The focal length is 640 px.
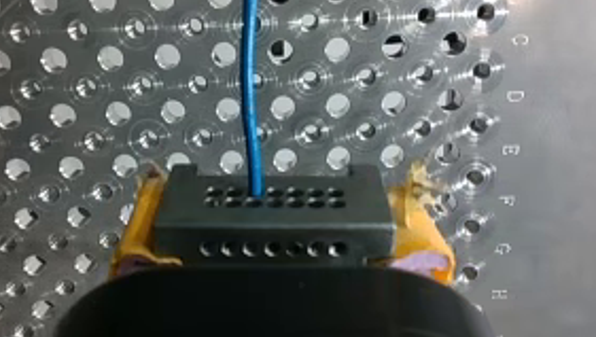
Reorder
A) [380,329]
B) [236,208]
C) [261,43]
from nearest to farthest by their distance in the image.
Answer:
[380,329], [236,208], [261,43]

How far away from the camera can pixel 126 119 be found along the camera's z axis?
239mm

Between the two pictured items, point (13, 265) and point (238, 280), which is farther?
point (13, 265)

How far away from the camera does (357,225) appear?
0.360 feet

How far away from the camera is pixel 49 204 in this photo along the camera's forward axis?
0.245 m

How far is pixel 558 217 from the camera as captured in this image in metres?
0.272

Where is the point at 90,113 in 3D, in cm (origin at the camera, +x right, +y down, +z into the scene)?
(-7.7, -2.0, 23.5)

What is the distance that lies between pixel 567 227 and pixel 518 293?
0.117 ft

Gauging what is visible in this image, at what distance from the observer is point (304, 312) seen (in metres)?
0.081

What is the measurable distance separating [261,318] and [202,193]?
0.042 meters

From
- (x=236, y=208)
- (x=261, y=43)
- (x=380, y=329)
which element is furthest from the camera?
(x=261, y=43)

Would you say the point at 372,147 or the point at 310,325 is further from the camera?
the point at 372,147

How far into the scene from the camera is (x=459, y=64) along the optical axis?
0.817 ft

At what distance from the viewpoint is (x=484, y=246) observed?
0.276 metres

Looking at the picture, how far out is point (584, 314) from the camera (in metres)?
0.288

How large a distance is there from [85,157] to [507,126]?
16.6 cm

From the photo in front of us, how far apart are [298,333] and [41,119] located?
0.187 meters

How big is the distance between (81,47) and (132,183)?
0.178 feet

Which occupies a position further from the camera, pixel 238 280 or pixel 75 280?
pixel 75 280

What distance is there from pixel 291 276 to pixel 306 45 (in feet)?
0.536

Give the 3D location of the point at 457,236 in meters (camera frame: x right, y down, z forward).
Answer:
(0.068, 0.029, 0.274)

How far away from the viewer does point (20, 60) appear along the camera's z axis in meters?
0.227

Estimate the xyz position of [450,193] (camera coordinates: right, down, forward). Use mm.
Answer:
(63, 11, 268)
